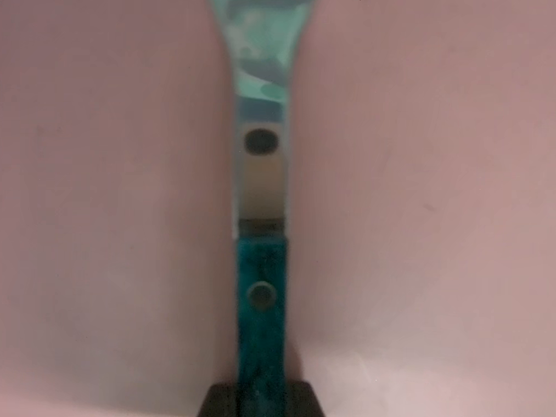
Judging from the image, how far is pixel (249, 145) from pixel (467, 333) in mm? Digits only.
71
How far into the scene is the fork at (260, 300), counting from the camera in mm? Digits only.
85
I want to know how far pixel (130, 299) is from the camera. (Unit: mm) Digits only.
89
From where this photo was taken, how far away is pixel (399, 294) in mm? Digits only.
93
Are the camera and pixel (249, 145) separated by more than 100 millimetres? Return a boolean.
False
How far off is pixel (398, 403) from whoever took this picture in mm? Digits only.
102
